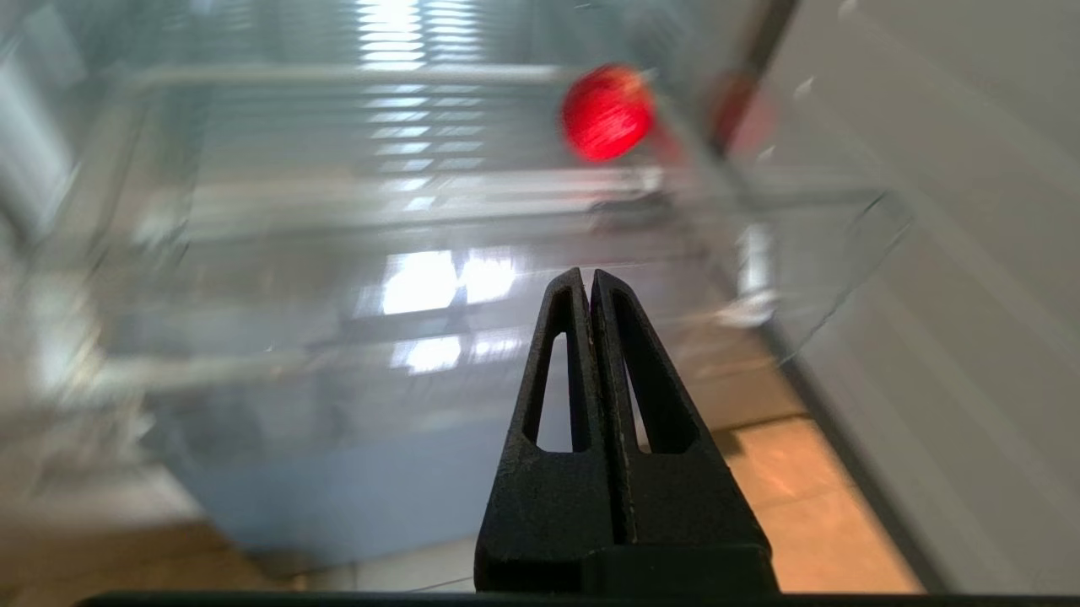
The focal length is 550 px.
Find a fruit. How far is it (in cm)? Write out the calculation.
Position in the image: (608, 111)
Edge pixels: (565, 139), (648, 88)
Size in the image = √((648 − 565)² + (139 − 88)²) = 97 px
Real size ≈ 8.2 cm
Distance = focal length × real size ÷ size in the image = 550 × 8.2 ÷ 97 = 46.5 cm
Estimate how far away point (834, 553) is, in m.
1.224
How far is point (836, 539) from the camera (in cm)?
124.4
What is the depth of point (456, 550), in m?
1.067
